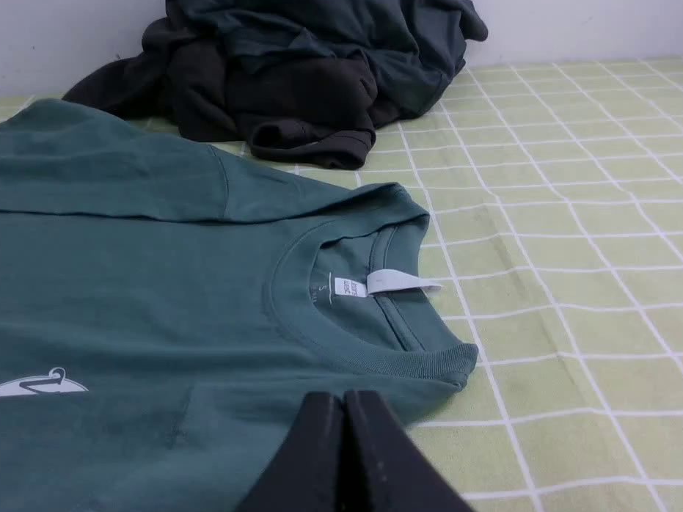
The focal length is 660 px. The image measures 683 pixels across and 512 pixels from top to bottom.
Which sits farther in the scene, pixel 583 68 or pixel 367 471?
pixel 583 68

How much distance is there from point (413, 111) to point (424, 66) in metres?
0.042

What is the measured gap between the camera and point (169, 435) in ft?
1.045

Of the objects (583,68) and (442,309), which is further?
(583,68)

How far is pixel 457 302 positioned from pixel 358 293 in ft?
0.198

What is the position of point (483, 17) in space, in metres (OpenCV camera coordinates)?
(0.157, -0.263, 0.748)

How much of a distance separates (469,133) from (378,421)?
548 mm

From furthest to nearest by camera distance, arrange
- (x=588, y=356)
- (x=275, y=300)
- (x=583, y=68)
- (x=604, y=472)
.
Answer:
(x=583, y=68)
(x=275, y=300)
(x=588, y=356)
(x=604, y=472)

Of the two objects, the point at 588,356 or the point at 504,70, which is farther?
the point at 504,70

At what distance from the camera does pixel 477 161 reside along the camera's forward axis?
1.867 feet

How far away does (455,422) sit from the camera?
324 millimetres

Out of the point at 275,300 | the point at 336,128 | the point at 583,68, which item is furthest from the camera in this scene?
the point at 583,68

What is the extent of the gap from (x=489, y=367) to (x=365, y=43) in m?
0.363

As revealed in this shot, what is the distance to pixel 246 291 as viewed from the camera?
417mm

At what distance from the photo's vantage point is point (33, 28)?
69.5 centimetres

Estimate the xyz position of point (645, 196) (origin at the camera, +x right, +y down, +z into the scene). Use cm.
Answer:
(22.7, -4.5, 51.0)

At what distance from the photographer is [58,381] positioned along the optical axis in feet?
1.157

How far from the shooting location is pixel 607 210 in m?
0.494

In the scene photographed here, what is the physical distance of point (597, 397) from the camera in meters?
0.337

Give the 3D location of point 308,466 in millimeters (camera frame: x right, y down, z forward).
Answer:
(-4, 28, 87)

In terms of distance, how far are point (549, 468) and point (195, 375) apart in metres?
0.182

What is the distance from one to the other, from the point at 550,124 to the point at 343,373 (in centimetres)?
38.7

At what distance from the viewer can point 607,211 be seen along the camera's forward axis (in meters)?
0.492
